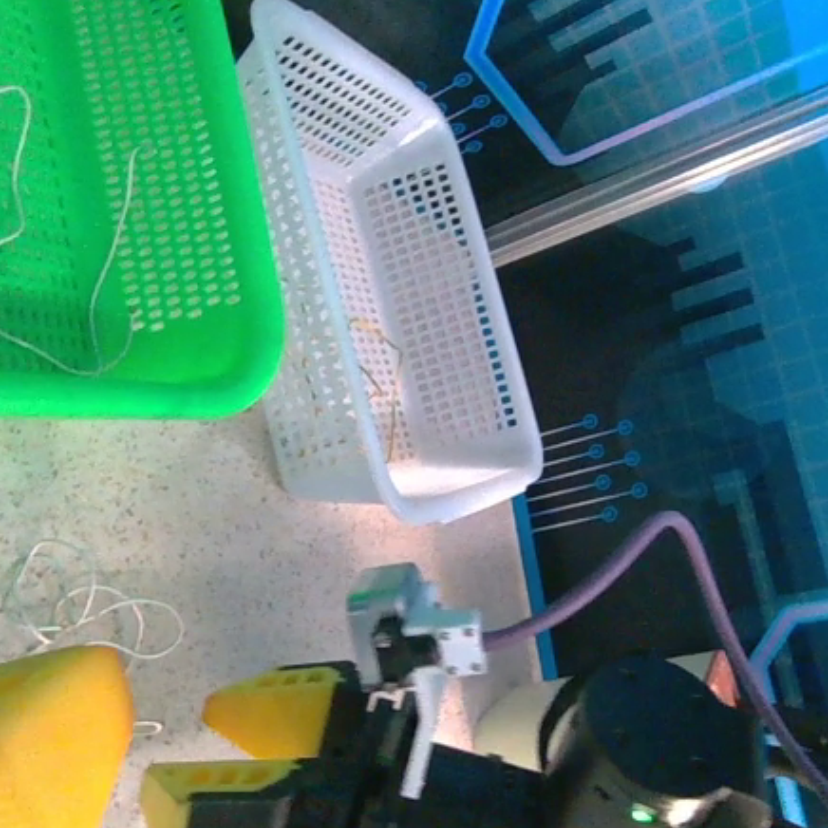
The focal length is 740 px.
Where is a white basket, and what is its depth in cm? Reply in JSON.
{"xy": [447, 251], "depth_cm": 66.4}
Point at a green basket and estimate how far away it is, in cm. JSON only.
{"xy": [162, 384], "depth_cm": 31.3}
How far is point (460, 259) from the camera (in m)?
0.662
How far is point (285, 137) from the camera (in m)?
0.431
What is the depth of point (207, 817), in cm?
25.6
